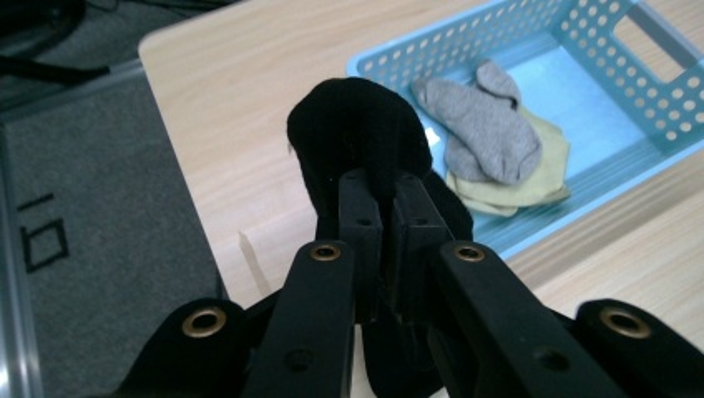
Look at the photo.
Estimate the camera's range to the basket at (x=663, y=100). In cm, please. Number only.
35.6
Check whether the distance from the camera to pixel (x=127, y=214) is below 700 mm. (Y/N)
N
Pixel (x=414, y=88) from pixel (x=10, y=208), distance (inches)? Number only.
47.7
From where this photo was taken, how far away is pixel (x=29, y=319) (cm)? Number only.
91.1
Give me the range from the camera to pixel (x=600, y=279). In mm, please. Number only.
334
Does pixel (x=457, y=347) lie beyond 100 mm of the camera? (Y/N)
N
